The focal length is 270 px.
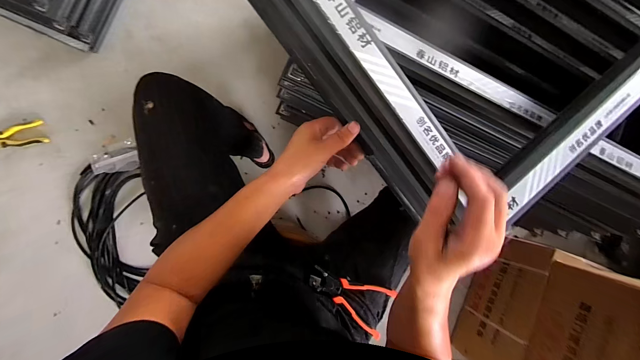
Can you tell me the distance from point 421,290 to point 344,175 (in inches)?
28.41

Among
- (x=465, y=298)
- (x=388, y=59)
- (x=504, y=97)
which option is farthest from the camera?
(x=465, y=298)

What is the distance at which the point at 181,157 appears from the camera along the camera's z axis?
1.525 feet

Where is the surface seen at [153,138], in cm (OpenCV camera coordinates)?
(-28.1, -7.0, 45.9)

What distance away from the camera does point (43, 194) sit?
2.767 ft

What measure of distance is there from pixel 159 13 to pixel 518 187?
3.610ft

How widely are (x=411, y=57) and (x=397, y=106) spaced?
136 mm

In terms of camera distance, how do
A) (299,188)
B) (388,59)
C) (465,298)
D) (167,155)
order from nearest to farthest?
1. (388,59)
2. (299,188)
3. (167,155)
4. (465,298)

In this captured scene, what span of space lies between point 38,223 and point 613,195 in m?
1.450

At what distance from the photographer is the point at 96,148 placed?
2.862ft

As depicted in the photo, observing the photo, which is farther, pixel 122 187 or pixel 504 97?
pixel 122 187

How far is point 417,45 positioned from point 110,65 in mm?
973

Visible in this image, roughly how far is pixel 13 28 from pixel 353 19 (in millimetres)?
1094

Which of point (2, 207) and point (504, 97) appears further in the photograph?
point (2, 207)

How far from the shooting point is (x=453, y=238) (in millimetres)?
242

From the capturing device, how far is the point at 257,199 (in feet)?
1.081

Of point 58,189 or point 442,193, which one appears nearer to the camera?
point 442,193

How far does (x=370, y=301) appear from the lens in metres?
0.529

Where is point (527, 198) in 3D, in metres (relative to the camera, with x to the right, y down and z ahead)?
(0.244, 0.021, 0.321)

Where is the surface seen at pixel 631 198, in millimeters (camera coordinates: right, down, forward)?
(567, 33, 497)

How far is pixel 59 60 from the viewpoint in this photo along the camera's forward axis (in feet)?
2.719

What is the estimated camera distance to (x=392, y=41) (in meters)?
0.381

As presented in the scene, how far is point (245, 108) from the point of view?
991 millimetres
